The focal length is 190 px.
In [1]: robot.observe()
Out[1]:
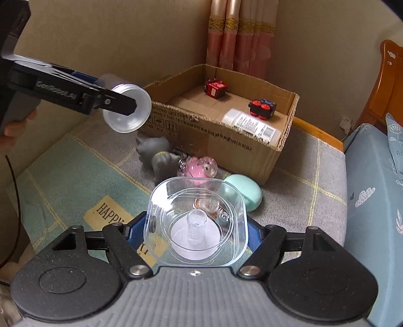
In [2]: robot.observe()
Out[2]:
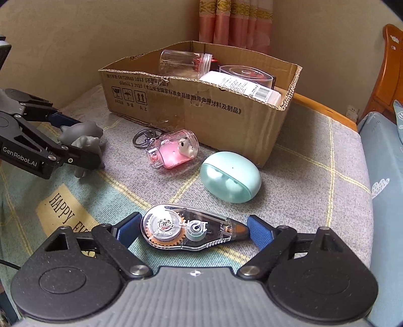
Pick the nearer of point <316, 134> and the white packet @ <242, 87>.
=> The white packet @ <242, 87>
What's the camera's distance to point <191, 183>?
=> 187 millimeters
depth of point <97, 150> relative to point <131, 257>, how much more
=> 115 millimeters
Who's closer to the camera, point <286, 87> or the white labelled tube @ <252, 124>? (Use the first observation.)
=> The white labelled tube @ <252, 124>
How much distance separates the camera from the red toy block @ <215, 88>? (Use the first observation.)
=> 395 millimeters
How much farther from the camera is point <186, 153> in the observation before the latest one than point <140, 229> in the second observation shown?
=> 182 millimeters
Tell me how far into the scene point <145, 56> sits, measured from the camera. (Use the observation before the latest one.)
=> 455 millimeters
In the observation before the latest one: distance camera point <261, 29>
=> 689 millimeters
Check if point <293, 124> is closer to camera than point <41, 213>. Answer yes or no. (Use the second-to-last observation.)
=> No
